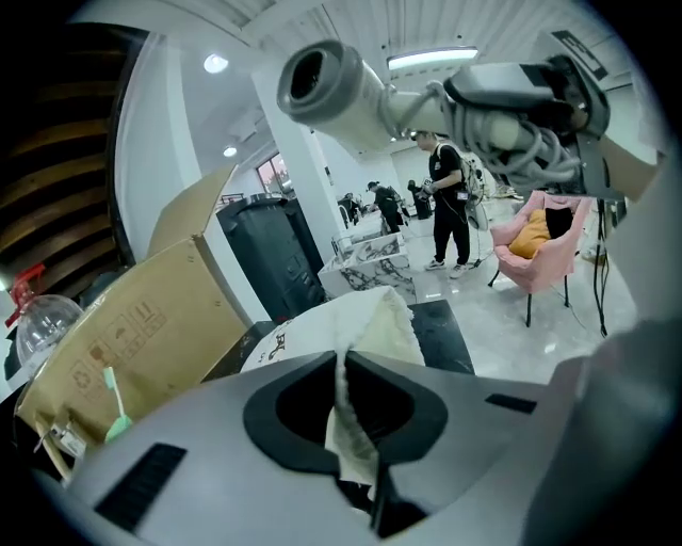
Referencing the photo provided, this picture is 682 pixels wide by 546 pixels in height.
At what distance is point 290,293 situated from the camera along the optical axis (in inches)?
38.34

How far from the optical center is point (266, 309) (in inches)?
35.86

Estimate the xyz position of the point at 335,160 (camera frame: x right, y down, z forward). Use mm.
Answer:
(-172, -3818, 4837)

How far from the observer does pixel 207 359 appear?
0.934ft

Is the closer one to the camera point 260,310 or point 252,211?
point 260,310

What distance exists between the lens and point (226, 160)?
468.2cm

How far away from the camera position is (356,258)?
1200 mm

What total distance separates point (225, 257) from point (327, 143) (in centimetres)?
593.1

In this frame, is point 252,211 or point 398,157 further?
point 398,157

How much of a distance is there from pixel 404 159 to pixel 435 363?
566.1 centimetres

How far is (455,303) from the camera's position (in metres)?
1.273

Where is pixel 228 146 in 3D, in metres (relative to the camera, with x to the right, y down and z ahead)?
(-3.942, -4.455, 4.131)

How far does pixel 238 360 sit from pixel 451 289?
1785 mm

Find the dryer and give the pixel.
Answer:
(341, 91)

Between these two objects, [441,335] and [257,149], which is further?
[257,149]

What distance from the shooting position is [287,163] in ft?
3.623

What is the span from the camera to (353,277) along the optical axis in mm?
793

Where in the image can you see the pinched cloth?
(345,428)

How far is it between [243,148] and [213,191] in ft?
23.637
